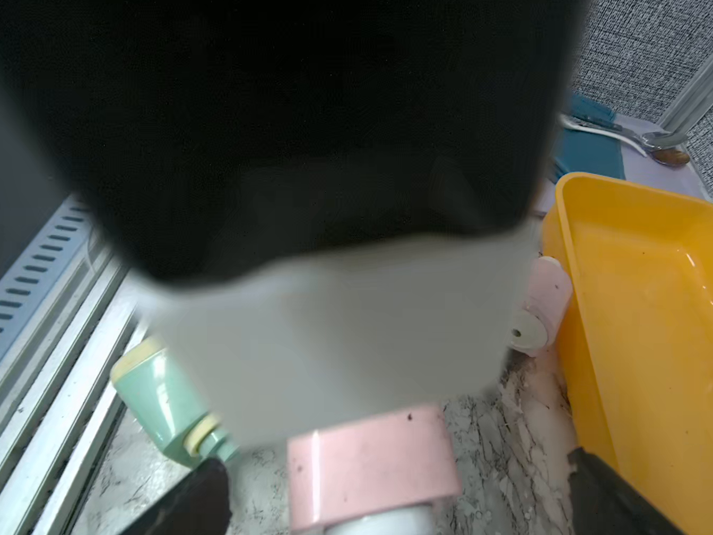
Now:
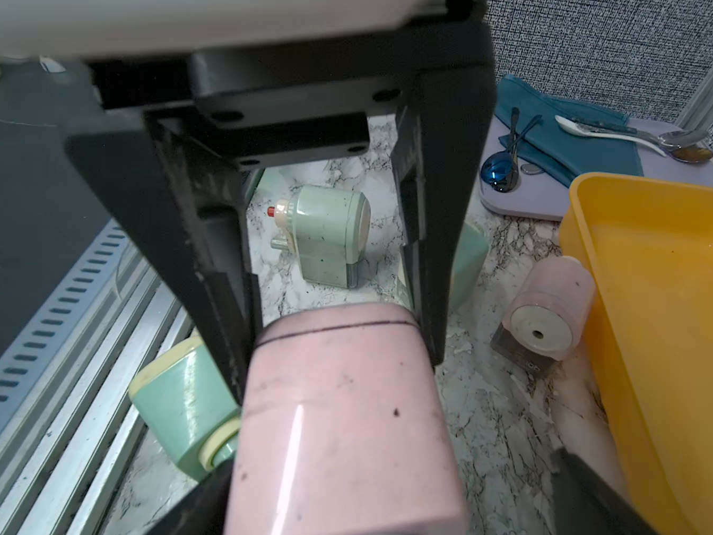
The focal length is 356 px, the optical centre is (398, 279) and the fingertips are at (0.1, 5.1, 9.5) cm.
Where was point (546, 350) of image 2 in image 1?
[522, 347]
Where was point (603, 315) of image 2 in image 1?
[576, 314]
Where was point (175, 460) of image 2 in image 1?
[160, 445]
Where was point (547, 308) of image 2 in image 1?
[527, 309]
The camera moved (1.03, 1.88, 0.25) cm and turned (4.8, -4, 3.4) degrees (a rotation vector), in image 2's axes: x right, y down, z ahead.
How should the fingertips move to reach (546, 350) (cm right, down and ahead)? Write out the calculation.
Match in image 1: (522, 347)
Lens distortion: small
With the camera's turn undone = (522, 347) rotated by (-4.8, 4, -3.4) degrees = (558, 372)
Shift in y = 372 - 350 = 22 px
Pixels from centre = 372 - 279 = 93 px
Depth = (focal length * move down - pixels from centre * move ahead) / shift = (356 * 1.88 - 93 * 0.25) / 22 = (669.28 - 23.25) / 22 = 646.03 / 22 = 29.4 cm
Right of the camera ≈ 12.2 cm
Down from the camera ≈ 5.5 cm
From the fingertips = (right, down, depth) - fingertips = (12.2, 5.5, 29.4) - (0.1, 5.1, 9.5) = (12.1, 0.4, 19.9) cm
Would the fingertips close on that exact spot? no
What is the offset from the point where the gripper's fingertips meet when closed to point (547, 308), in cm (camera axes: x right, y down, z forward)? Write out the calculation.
Match in image 1: (527, 309)
Lens distortion: small
With the camera's turn undone = (527, 309) rotated by (-4.8, 4, -3.4) degrees = (560, 332)
Shift in y = 332 - 308 = 24 px
Pixels from centre = 332 - 279 = 53 px
Depth = (focal length * move down - pixels from centre * move ahead) / shift = (356 * 1.88 - 53 * 0.25) / 24 = (669.28 - 13.25) / 24 = 656.03 / 24 = 27.3 cm
Right of the camera = (x - centre x) * depth / focal length = (547 - 398) * 27.3 / 356 = 11.4 cm
Down from the camera = (y - centre y) * depth / focal length = (308 - 279) * 27.3 / 356 = 2.2 cm
From the fingertips = (right, down, depth) - fingertips = (11.4, 2.2, 27.3) - (0.1, 5.1, 9.5) = (11.3, -2.9, 17.8) cm
Would the fingertips close on that exact spot? no
